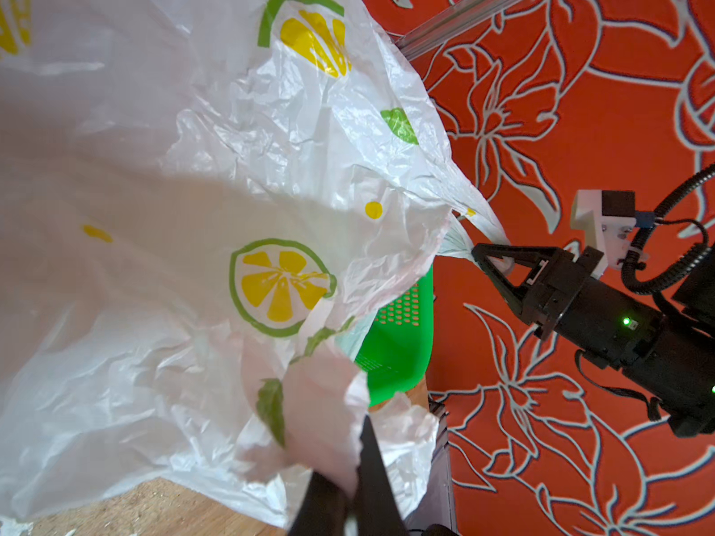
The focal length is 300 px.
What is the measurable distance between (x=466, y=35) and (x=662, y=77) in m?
0.31

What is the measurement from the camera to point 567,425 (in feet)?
1.68

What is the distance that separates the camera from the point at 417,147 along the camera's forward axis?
0.25 metres

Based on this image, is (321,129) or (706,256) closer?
(321,129)

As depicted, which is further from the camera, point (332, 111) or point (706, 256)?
point (706, 256)

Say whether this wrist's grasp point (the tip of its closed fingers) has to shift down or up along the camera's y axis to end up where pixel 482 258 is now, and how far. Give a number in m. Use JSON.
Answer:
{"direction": "up", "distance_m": 0.058}

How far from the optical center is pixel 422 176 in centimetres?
26.1

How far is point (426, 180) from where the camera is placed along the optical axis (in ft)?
0.87

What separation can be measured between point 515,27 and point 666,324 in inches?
20.06

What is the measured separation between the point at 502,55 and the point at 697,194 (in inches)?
13.86

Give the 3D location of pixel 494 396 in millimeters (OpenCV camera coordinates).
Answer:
(258, 227, 581)

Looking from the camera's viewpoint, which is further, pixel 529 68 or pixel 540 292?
pixel 529 68

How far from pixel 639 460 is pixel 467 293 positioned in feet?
1.08

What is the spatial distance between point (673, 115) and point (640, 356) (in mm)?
363

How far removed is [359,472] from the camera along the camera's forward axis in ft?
0.23

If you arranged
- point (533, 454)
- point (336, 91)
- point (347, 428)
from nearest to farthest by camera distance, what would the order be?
point (347, 428), point (336, 91), point (533, 454)

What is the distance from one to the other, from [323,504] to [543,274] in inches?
12.09

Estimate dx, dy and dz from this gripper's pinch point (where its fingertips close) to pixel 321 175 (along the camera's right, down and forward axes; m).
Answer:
(-0.025, -0.113, 0.128)

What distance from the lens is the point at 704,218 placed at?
401 mm

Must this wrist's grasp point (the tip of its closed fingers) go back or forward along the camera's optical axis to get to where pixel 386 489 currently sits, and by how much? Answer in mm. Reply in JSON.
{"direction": "back", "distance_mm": 30}

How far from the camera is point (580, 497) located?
0.51 m

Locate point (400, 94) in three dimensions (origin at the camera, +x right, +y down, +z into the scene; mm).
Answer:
(33, -125, 228)

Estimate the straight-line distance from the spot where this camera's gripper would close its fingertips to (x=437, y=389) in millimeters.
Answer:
613

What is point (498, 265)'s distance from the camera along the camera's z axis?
34.1 centimetres

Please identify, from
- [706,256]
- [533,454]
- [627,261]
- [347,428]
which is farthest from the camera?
[533,454]

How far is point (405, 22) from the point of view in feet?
1.86

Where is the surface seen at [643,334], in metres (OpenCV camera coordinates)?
(0.240, 0.052, 0.257)
